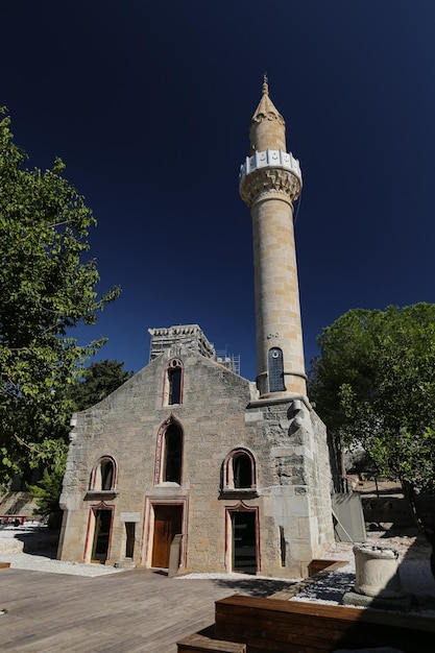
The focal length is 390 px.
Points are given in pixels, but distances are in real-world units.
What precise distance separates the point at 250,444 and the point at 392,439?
544 cm

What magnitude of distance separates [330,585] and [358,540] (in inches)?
384

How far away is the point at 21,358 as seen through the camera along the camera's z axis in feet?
36.4

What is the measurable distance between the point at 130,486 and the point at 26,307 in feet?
25.3

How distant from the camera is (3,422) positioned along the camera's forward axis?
35.3ft

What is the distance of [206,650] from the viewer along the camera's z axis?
4.82 m

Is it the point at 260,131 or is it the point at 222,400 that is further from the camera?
the point at 260,131

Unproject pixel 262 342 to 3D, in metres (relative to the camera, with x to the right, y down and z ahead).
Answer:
(1.85, 0.67, 16.08)

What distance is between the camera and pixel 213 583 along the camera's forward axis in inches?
416

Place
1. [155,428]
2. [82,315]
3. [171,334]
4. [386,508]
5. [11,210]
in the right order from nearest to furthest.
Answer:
[11,210] < [82,315] < [155,428] < [386,508] < [171,334]

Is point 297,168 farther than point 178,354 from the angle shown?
Yes

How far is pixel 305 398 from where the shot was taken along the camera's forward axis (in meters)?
13.9

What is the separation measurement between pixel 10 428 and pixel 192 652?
8085 mm

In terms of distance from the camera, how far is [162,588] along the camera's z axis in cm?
991

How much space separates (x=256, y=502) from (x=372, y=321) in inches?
677

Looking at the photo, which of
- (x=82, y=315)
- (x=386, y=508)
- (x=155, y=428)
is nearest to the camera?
(x=82, y=315)

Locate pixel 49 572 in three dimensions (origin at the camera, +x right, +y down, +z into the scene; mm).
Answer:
(-5311, 7769, 12352)

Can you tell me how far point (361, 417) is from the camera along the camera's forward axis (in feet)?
33.2

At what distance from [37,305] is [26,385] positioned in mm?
2383

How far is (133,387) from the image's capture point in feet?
52.8

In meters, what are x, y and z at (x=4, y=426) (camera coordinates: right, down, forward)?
(-5.84, 2.73, 10.71)

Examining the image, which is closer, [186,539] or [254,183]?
[186,539]

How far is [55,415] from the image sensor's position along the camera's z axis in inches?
458
